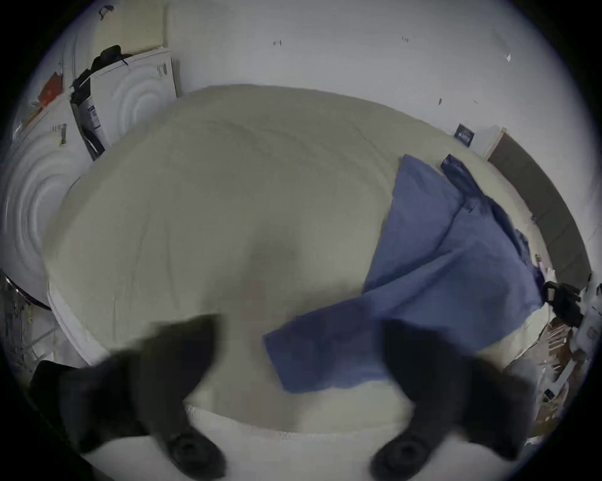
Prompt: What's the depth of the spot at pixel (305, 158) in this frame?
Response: 25.9 centimeters.

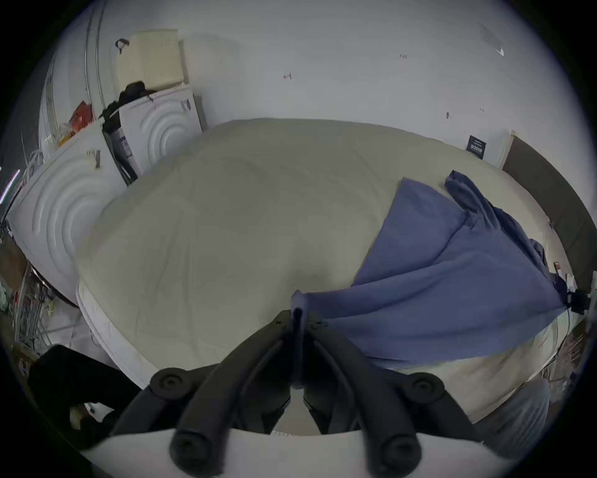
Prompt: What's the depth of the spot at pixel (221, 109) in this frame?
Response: 89.9 centimeters.

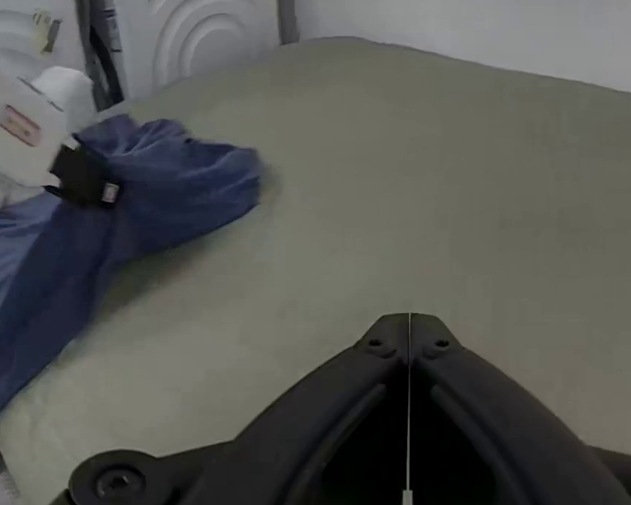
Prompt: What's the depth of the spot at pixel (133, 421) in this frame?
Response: 29.6 centimeters.

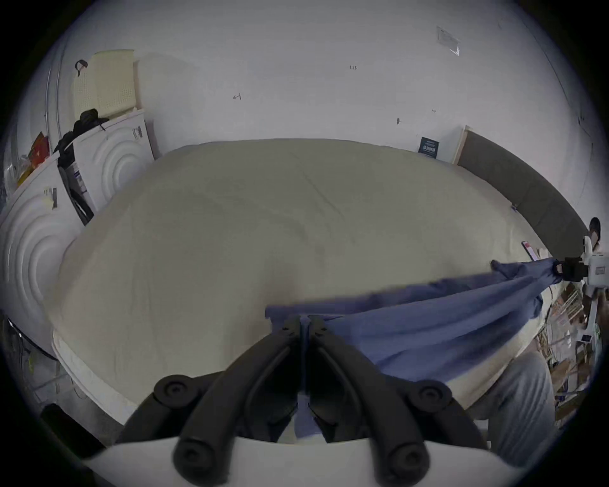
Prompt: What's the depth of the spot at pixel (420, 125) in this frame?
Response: 85.9 centimeters.

